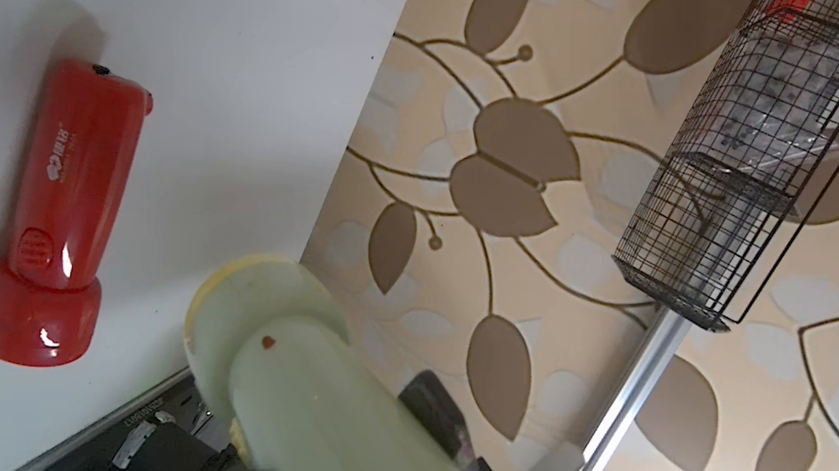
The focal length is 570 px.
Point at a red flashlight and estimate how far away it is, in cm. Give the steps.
Pixel: (42, 291)
Endpoints: (20, 365), (113, 76)
Apparent size = √((113 − 20)² + (365 − 76)²) = 304 px
Physical size ≈ 12.1 cm
Distance from the camera = focal length × physical size ÷ apparent size = 570 × 12.1 ÷ 304 = 22.7 cm
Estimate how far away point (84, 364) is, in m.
0.352
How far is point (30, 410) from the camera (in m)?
0.323
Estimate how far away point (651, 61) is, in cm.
62.4
